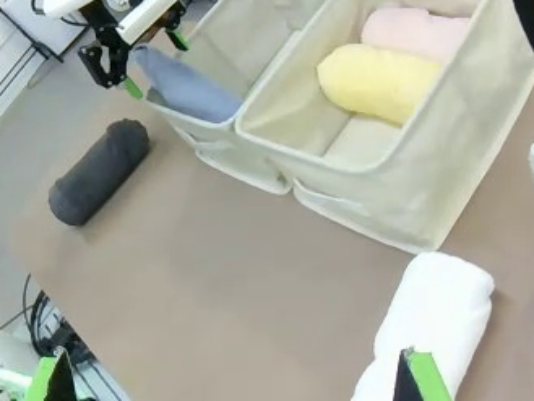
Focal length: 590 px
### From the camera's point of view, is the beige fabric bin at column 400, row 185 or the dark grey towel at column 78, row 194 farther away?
the dark grey towel

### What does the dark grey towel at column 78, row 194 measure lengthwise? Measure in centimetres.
20.8 centimetres

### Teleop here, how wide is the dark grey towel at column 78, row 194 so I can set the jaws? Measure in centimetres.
7.9 centimetres

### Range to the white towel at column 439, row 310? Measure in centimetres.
46.4 centimetres

